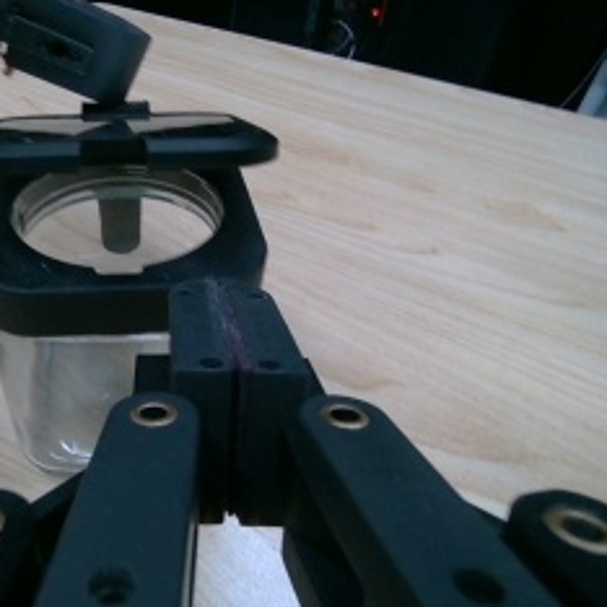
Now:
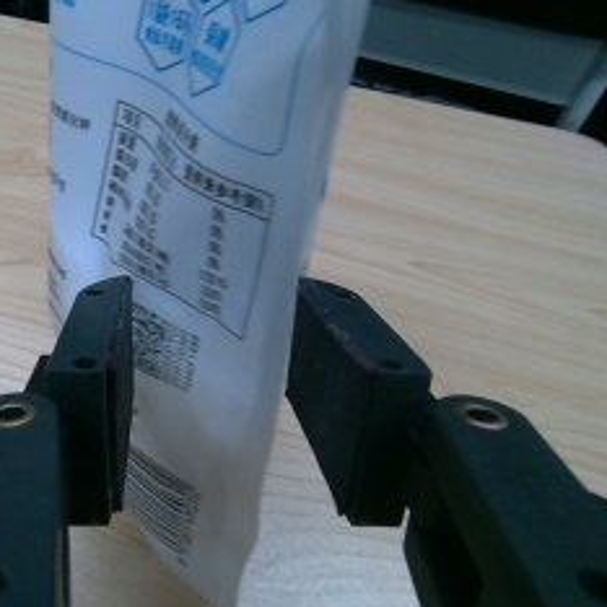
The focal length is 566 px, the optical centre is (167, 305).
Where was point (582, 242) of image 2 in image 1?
out of view
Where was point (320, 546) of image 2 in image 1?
out of view
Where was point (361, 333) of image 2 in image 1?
on the gripper
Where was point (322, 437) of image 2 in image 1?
on the gripper
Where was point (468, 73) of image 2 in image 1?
out of view
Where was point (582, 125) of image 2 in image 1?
out of view
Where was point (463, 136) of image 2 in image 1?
out of view
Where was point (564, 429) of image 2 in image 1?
out of view
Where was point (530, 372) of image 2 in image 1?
out of view
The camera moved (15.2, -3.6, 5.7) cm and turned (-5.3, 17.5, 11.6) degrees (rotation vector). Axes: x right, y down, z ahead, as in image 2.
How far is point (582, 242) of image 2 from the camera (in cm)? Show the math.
Same point in image 1: out of view, so can't triangulate
Estimated depth ≈ 26.9 cm
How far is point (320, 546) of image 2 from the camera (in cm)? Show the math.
Same point in image 1: out of view, so can't triangulate
Estimated depth ≈ 15.9 cm
